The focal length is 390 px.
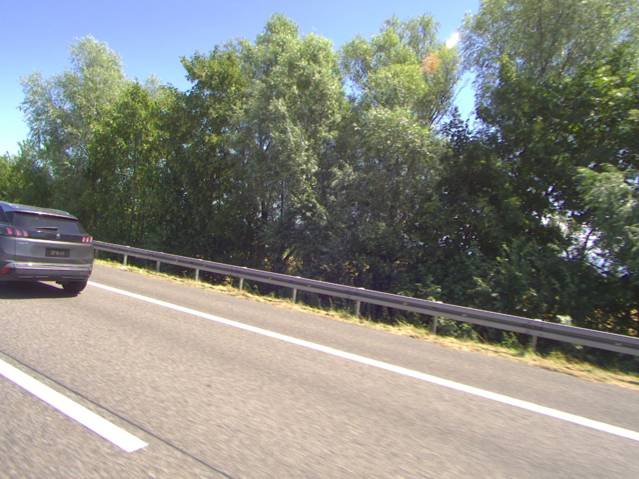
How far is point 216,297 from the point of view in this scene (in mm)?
10593

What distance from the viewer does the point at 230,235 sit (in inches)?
645

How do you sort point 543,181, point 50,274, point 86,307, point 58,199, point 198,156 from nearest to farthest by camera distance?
point 50,274 → point 86,307 → point 543,181 → point 198,156 → point 58,199

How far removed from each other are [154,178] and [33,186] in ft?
37.3

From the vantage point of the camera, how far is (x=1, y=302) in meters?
6.13

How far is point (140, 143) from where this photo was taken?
783 inches

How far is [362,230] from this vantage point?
47.5 ft

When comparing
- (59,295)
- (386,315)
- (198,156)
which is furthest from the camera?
(198,156)

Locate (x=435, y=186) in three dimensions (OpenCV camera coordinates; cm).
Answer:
(374, -163, 1276)

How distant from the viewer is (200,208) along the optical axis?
16.7 meters

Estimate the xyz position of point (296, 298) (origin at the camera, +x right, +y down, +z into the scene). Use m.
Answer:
(-0.76, 1.89, 13.07)

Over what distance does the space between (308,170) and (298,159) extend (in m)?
0.70

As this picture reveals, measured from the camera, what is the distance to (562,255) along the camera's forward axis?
10.5m

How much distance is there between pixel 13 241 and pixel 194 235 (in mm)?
11187

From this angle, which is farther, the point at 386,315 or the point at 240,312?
the point at 386,315

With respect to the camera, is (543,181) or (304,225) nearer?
(543,181)

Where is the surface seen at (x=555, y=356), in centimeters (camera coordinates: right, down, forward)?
(491, 235, 822)

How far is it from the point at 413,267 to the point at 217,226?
27.6ft

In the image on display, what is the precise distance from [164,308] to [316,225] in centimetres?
766

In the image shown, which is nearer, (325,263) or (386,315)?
(386,315)

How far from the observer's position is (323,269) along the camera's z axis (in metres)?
14.4

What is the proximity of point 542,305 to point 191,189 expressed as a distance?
1383 centimetres

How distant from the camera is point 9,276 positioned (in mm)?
6088
